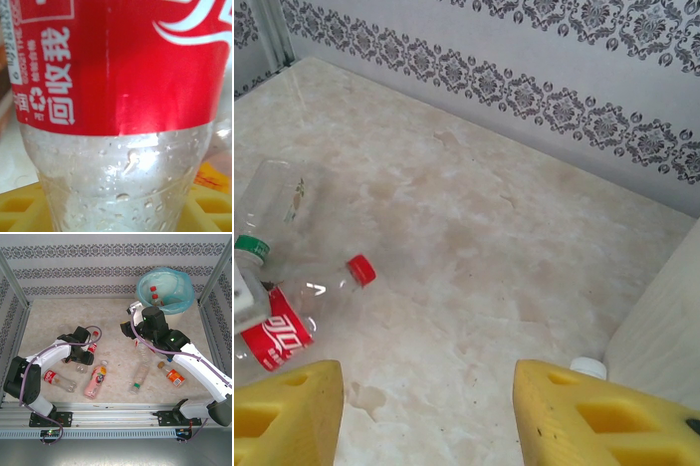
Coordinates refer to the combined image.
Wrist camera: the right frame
1. How far is it, along the gripper's heading, from the fingertips to the off-white bin @ column 695, row 317? (Unit: mm) Tell me briefly.
112 mm ahead.
2. what sideways move puts the gripper in line with the off-white bin @ column 695, row 317? (Unit: mm) Tell me briefly.
156 mm to the right or so.
